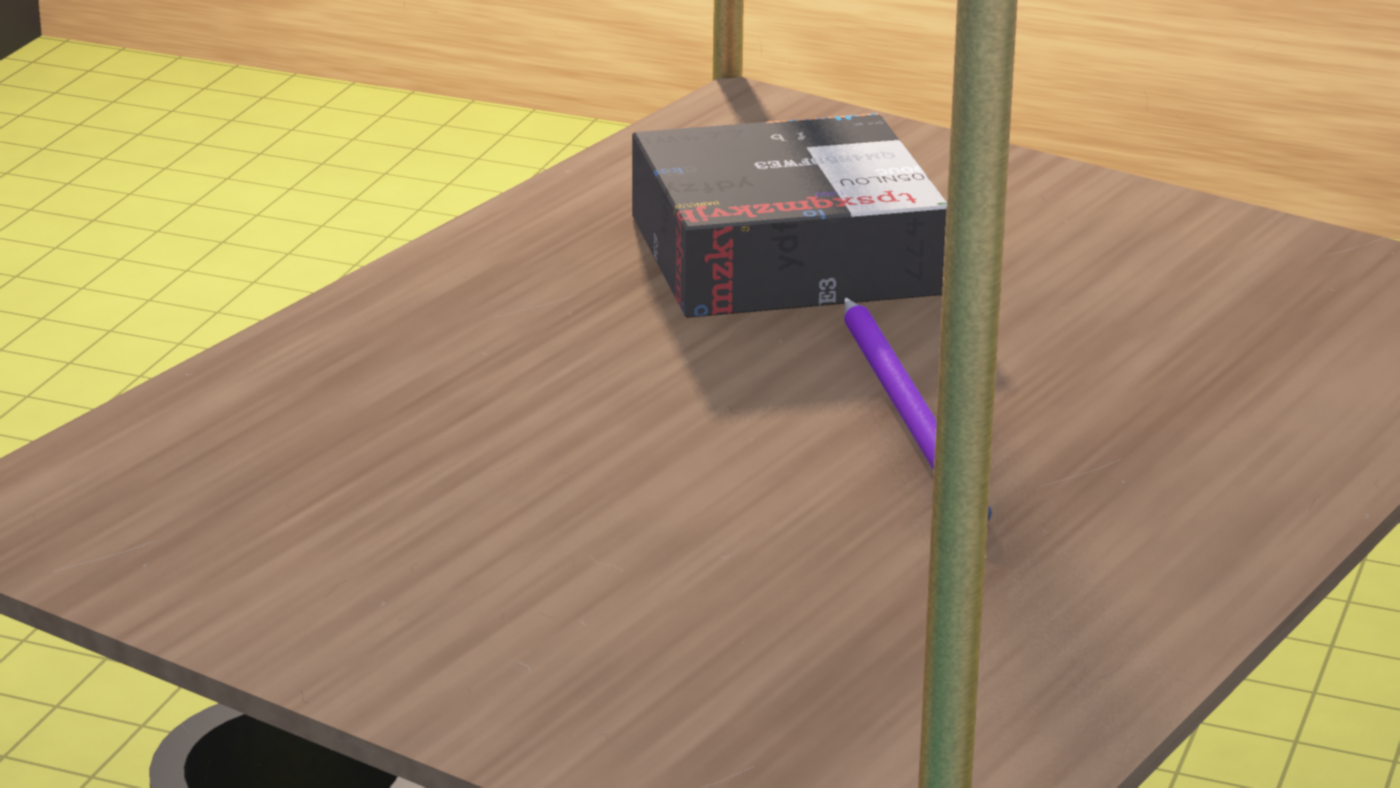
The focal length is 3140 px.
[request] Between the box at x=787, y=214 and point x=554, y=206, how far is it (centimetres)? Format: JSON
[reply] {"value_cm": 10.2}
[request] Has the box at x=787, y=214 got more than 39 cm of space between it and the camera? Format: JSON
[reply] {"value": true}
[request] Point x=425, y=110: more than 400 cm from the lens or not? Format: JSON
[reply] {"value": false}
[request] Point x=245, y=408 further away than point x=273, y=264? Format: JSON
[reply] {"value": false}
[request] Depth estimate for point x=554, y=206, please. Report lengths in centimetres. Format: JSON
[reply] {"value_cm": 95.7}
